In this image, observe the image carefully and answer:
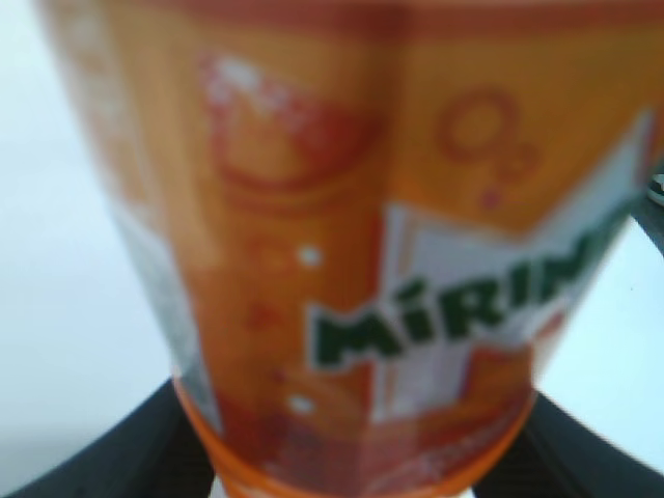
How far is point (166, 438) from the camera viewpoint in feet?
0.26

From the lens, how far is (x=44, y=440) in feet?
0.49

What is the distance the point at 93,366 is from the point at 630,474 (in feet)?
0.50

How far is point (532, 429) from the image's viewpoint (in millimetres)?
81

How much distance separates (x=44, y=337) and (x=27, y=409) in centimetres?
2.4

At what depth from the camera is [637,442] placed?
177 millimetres

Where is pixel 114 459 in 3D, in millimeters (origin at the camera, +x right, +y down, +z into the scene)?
(-32, 32, 74)

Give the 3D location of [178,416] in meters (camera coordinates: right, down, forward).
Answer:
(-0.026, 0.030, 0.085)

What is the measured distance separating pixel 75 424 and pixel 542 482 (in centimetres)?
13.6

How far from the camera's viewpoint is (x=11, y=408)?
0.15 metres

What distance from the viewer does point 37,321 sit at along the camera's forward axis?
6.73 inches

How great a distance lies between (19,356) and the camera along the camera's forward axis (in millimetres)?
162

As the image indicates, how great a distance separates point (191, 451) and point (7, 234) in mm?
153

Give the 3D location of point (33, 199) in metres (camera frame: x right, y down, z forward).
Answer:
(-0.118, -0.014, 0.202)

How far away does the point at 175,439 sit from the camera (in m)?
0.08

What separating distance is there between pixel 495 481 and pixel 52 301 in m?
0.16

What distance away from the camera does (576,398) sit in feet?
0.61
